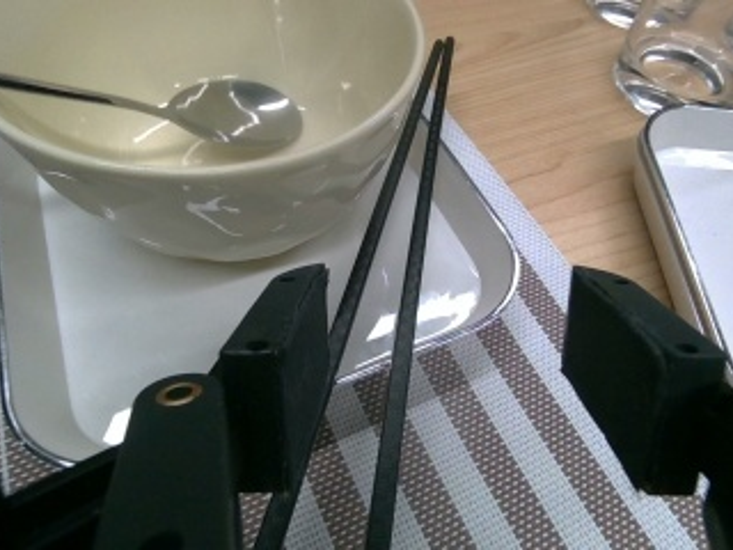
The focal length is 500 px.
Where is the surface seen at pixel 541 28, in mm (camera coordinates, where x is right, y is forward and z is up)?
(100, 275, 140)

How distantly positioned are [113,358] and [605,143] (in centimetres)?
21.9

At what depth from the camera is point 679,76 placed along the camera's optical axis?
218 millimetres

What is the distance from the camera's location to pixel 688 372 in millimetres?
63

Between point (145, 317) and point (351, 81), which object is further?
point (351, 81)

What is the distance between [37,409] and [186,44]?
13.3 cm

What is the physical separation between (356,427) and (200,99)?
0.125 meters

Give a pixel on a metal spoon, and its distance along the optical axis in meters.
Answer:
(234, 108), 0.184 meters

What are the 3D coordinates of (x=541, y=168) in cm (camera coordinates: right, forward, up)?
(7.7, 21.4, 4.7)

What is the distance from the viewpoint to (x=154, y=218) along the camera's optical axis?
0.126m

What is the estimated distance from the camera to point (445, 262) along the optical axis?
7.12 inches

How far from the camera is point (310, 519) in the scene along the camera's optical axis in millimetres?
135

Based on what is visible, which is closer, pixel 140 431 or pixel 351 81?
pixel 140 431

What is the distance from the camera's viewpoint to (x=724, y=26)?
0.193m

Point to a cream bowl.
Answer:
(198, 193)

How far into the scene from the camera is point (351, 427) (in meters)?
0.149

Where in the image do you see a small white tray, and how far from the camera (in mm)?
[85, 344], 158 mm

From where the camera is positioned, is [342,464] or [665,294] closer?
[342,464]

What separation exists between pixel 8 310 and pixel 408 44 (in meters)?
0.137

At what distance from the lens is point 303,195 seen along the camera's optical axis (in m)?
0.129
